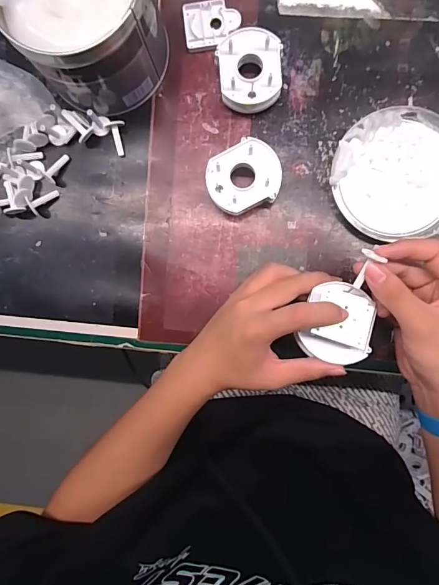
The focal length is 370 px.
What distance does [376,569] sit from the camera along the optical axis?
288 mm

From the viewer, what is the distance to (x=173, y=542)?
0.318m

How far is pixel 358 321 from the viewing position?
0.999 ft

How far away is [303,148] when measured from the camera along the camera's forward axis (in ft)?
1.241

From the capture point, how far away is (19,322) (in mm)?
400

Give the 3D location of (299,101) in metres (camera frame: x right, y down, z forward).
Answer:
(0.080, -0.193, 0.378)

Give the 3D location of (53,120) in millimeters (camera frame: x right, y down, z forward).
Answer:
(-172, -179, 389)

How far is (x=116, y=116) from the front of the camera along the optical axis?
1.285 feet

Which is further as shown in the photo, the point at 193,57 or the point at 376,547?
the point at 193,57

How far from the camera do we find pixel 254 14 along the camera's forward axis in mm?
378

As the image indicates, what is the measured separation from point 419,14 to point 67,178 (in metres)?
0.392

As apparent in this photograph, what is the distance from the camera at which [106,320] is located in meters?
0.393

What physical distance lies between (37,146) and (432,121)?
15.72 inches

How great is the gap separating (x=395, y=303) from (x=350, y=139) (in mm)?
180

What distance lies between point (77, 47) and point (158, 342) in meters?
0.278

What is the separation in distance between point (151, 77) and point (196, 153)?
3.18 inches

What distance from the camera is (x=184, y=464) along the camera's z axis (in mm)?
419

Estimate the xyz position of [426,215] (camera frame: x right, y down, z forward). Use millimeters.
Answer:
(204, -76, 369)

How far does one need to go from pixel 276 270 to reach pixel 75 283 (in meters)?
0.212

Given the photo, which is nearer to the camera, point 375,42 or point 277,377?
point 277,377

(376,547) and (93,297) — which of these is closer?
(376,547)
